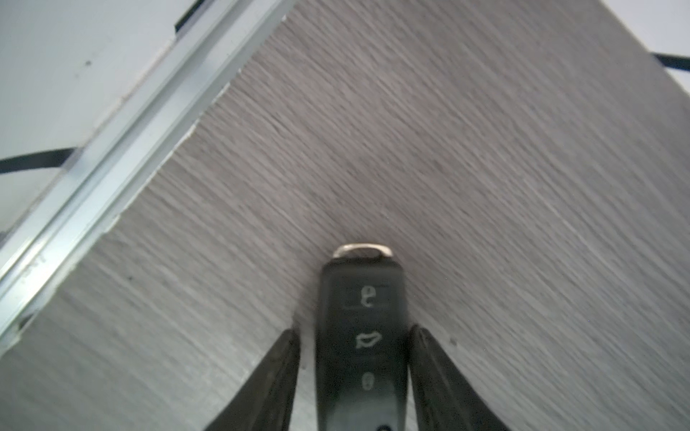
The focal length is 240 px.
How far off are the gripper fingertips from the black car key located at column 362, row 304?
around 0.9 inches
